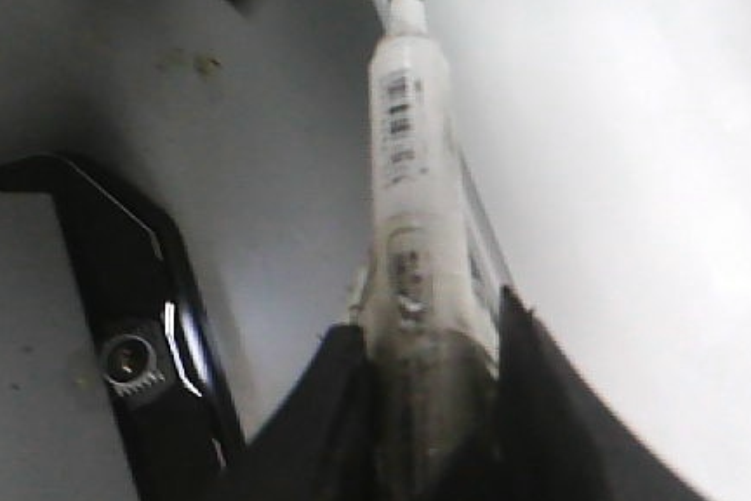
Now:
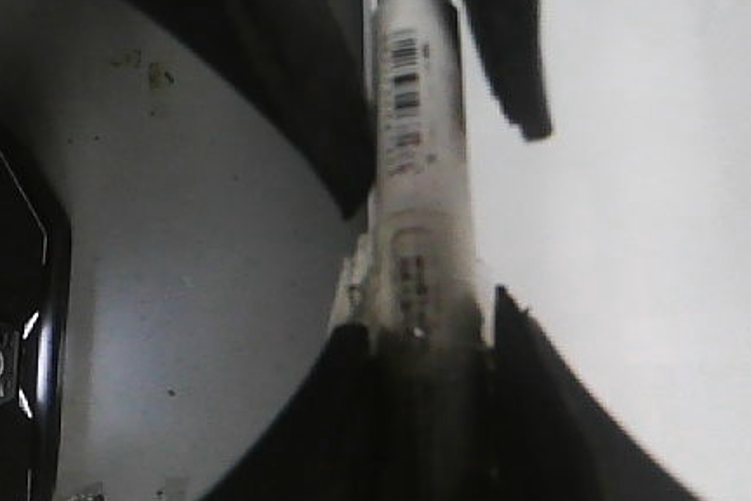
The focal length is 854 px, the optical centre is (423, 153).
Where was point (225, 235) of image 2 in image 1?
[319, 185]
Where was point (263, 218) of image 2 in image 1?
[348, 156]
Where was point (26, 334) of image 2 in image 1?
[167, 323]
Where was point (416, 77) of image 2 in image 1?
moved
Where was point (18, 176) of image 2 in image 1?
[108, 188]
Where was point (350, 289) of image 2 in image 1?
moved
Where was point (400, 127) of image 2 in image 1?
moved
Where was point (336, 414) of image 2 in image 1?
on the gripper
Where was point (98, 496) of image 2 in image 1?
hidden
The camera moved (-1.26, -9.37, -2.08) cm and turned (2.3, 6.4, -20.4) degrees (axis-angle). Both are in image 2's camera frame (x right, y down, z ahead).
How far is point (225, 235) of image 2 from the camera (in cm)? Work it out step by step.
Same point in image 1: (319, 185)
Lens distortion: small
Without the rotation = (319, 185) rotated by (-2.3, -6.4, 20.4) degrees = (211, 163)
Parallax in y = 163 − 235 = -72 px
Pixels from centre = 163 − 153 = 10 px
Depth = (focal length × move down − pixels from centre × move ahead) ÷ parallax = (854 × (-9.37) − 10 × (-2.08)) ÷ (-72) = (-8001.98 − (-20.8)) ÷ (-72) = -7981.18 ÷ (-72) = 110.8 cm
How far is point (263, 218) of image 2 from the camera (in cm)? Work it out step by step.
Same point in image 1: (348, 156)
Lens distortion: small
Without the rotation = (348, 156) rotated by (-2.3, -6.4, 20.4) degrees = (250, 146)
Parallax in y = 146 − 218 = -72 px
Pixels from centre = 146 − 153 = -7 px
Depth = (focal length × move down − pixels from centre × move ahead) ÷ parallax = (854 × (-9.37) − (-7) × (-2.08)) ÷ (-72) = (-8001.98 − 14.56) ÷ (-72) = -8016.54 ÷ (-72) = 111.3 cm
